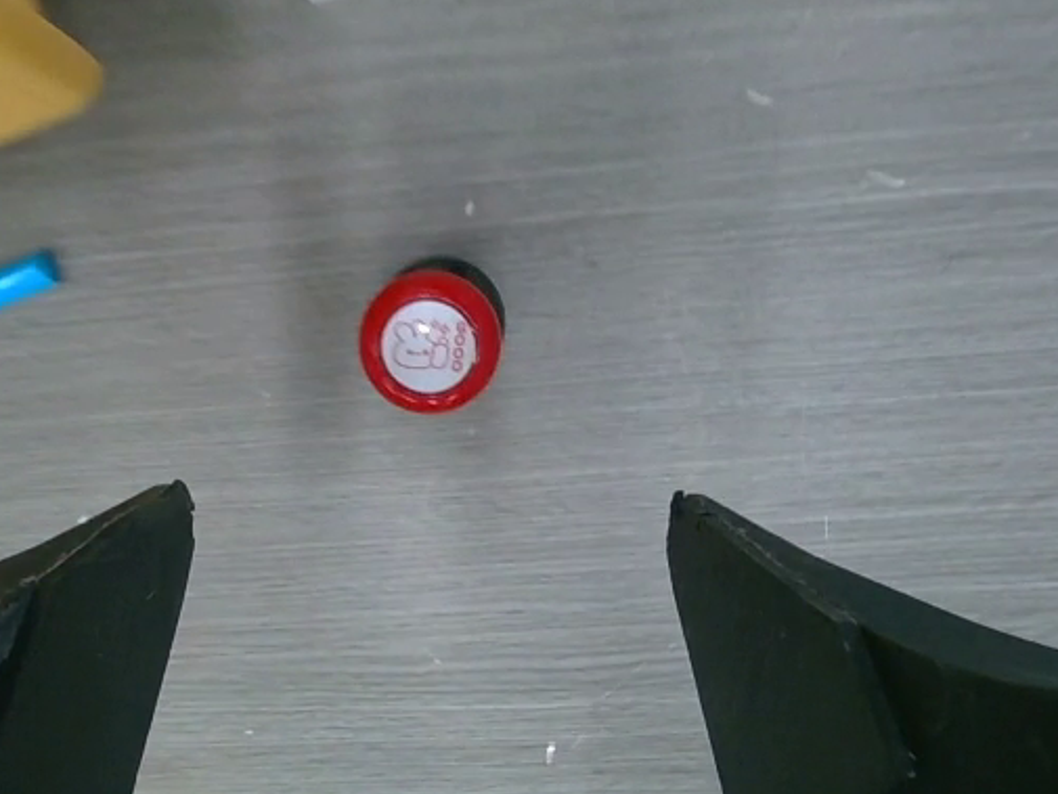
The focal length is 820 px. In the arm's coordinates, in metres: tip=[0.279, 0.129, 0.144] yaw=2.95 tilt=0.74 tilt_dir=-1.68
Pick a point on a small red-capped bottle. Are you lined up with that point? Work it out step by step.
Small red-capped bottle: at (432, 342)
Spot straight below the gripper: (463, 414)
Offset right in the image ~ -0.003 m
Offset up in the image ~ 0.028 m
Image right, in the arm's axes = (cos(yaw), sin(yaw)) = (cos(2.95), sin(2.95)) = (-0.982, 0.190)
Image up, in the arm's axes = (-sin(yaw), cos(yaw)) = (-0.190, -0.982)
Move = offset right * image right + offset up * image up = -0.003 * (-0.982, 0.190) + 0.028 * (-0.190, -0.982) = (-0.002, -0.028) m
New position = tip + move = (0.279, 0.129) + (-0.002, -0.028) = (0.277, 0.101) m
Distance to move = sqrt((-0.002)**2 + (-0.028)**2) = 0.028 m
Lined up (within 0.02 m)? 0.028 >= 0.02, so no
